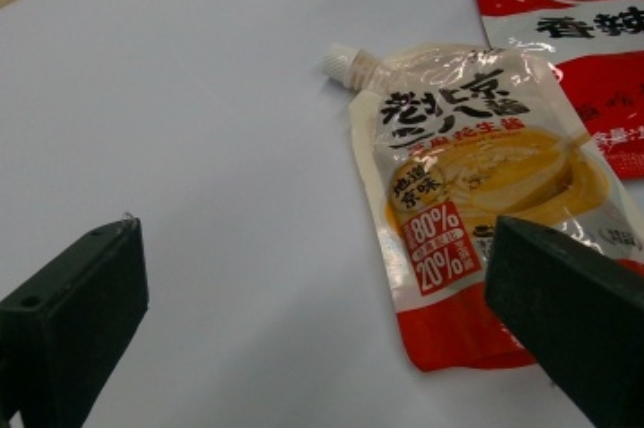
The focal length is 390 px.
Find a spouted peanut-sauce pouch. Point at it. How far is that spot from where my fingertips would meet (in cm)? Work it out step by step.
Where the fingertips would meet: at (308, 237), depth ≈ 11.4 cm
Spouted peanut-sauce pouch: at (470, 193), depth ≈ 14.3 cm
Ahead = object depth − fingertip depth = 14.3 − 11.4 = 2.9 cm
Right of the fingertips ≈ 6.2 cm
Down from the fingertips ≈ -1.4 cm
Total distance = √(ahead² + right² + down²) = √(2.9² + 6.2² + (-1.4)²) = 7.0 cm
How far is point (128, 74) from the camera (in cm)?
25.0
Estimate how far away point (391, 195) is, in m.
0.163
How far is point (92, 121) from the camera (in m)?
0.230
